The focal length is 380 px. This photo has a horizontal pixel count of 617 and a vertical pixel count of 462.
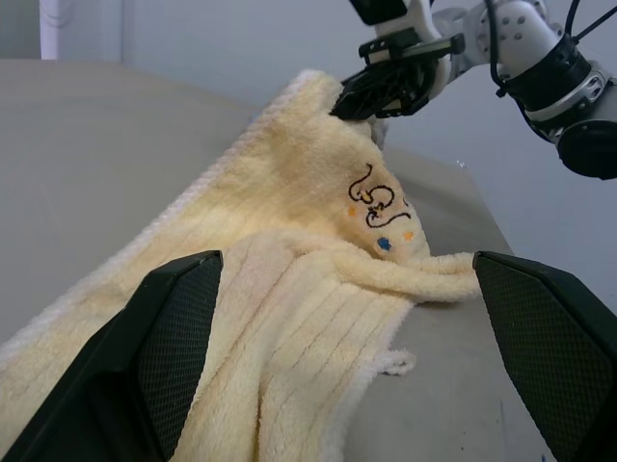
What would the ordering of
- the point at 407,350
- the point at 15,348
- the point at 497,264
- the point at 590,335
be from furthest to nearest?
the point at 407,350, the point at 15,348, the point at 497,264, the point at 590,335

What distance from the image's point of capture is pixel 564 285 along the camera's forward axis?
73mm

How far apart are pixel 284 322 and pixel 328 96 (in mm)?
164

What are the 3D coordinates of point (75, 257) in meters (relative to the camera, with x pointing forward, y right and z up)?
(0.230, -0.141, -0.015)

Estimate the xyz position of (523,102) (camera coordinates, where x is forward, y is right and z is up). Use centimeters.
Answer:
(34.1, 19.3, 11.8)

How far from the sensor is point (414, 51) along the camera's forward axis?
27.9cm

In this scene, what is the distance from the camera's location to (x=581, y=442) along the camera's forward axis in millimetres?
63

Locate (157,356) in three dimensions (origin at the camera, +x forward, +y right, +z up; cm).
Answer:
(6.6, -2.6, -2.1)

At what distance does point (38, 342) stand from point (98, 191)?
164 mm

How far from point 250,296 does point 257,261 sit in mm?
29

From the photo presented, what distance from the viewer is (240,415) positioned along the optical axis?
0.147 m

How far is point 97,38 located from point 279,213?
2.720ft

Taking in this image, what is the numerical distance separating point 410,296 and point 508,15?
23.8 centimetres

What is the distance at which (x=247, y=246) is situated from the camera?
0.237m

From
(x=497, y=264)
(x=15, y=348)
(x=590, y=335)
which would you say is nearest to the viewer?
(x=590, y=335)

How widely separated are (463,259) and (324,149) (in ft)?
0.411

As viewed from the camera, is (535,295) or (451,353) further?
(451,353)

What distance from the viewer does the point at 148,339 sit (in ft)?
0.206

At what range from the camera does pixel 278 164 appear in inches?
10.94

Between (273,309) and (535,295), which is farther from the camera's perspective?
(273,309)

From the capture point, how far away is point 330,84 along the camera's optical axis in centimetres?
27.7

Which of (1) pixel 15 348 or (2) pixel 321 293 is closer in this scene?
(1) pixel 15 348

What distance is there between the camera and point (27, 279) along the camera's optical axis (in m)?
0.205
